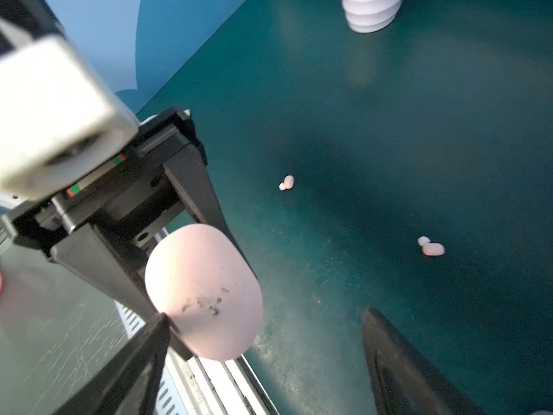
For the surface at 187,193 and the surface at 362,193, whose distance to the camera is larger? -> The surface at 362,193, it's more distant.
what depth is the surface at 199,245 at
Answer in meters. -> Somewhere near 0.10 m.
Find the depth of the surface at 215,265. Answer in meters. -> 0.10 m.
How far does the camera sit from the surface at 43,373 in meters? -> The surface at 43,373 sits about 0.41 m away.
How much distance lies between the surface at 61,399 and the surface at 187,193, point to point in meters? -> Around 0.52 m.
